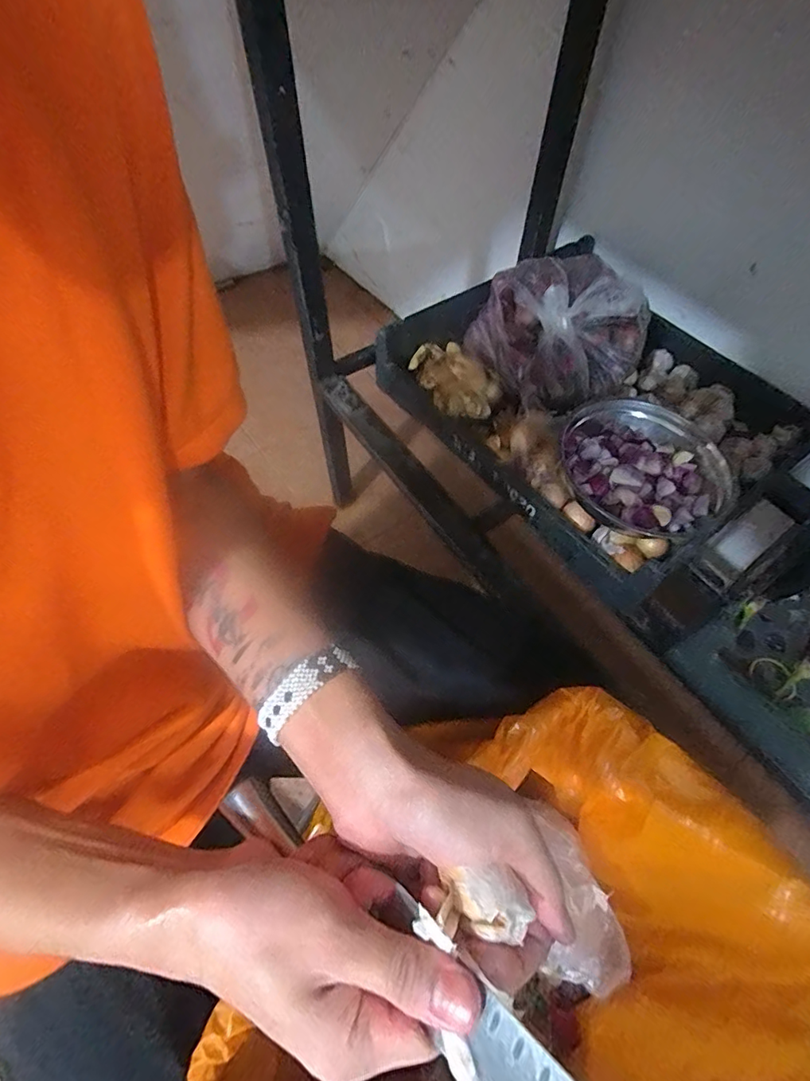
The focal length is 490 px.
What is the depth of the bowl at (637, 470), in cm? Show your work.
Opposite edges: (563, 470), (730, 470)
Real span ≈ 22.7 cm
Apparent span = 730 - 563 = 167 px
Depth = focal length · real span / apparent span = 490 · 22.7 / 167 = 66.6 cm
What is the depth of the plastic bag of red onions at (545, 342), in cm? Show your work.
Opposite edges: (464, 335), (647, 334)
Real span ≈ 29.1 cm
Apparent span = √((647 - 464)² + (335 - 334)²) = 183 px
Depth = focal length · real span / apparent span = 490 · 29.1 / 183 = 77.9 cm
